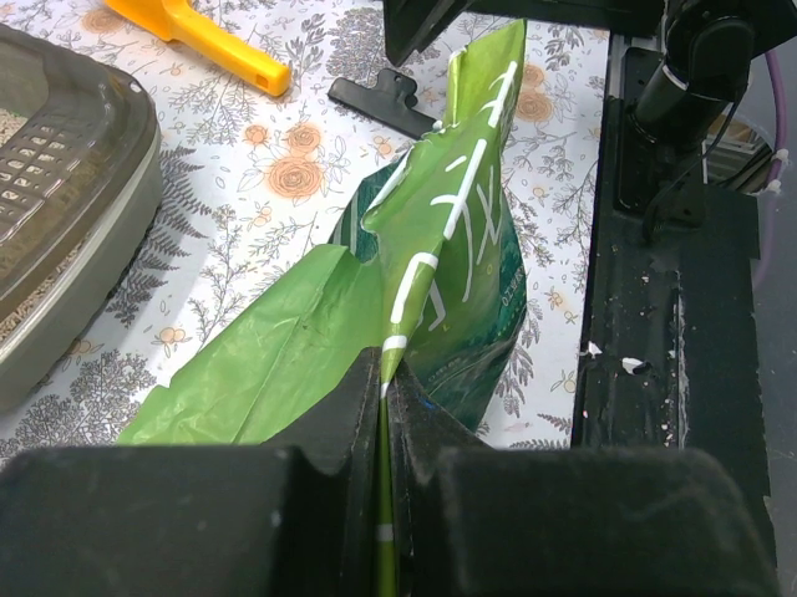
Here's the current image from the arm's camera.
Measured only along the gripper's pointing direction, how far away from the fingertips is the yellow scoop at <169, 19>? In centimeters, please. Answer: About 36.7 cm, forward only.
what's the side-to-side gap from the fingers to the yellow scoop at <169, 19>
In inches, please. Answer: Should be 7.4 in left.
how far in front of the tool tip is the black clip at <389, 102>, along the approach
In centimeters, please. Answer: 31.3 cm forward.
